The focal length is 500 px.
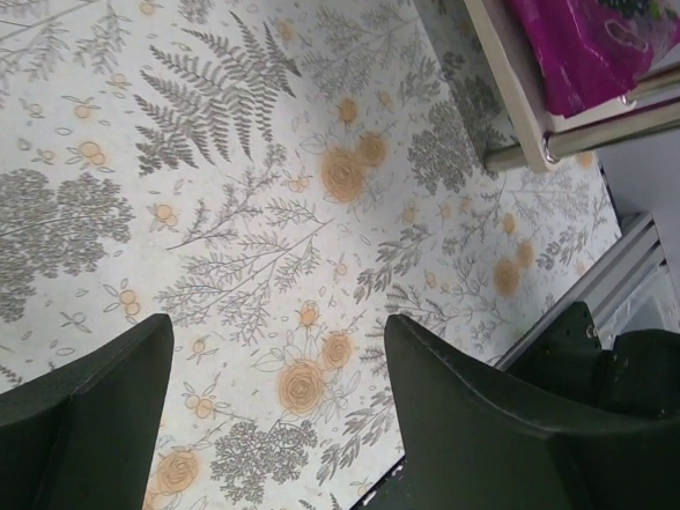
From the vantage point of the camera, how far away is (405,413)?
127mm

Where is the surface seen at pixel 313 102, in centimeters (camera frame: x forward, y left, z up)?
(40.0, 2.2, 12.3)

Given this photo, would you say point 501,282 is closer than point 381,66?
No

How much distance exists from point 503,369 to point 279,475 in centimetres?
26.2

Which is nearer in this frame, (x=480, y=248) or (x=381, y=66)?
(x=381, y=66)

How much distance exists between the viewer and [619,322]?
0.645m

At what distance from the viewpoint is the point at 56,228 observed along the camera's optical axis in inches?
11.06

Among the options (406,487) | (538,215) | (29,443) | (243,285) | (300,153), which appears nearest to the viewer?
(29,443)

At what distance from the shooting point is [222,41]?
35.6cm

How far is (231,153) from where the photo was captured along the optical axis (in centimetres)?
35.4

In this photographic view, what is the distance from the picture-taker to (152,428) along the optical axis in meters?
0.121

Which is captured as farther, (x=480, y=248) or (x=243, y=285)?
(x=480, y=248)

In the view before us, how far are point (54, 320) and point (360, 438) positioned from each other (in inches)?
9.77

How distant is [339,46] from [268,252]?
0.621 feet

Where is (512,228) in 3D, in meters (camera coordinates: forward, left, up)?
(0.539, -0.178, 0.028)

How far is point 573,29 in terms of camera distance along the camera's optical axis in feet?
1.315

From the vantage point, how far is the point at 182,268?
12.83 inches

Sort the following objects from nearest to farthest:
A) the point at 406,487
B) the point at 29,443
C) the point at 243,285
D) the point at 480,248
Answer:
the point at 29,443, the point at 243,285, the point at 406,487, the point at 480,248

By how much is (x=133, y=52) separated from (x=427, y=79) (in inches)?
10.79

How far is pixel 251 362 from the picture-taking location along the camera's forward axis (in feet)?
1.153

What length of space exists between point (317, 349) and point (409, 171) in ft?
0.601

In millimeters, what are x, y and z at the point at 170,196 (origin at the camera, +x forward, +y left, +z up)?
(324, 115, 40)

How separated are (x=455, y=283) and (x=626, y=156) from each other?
0.386 meters
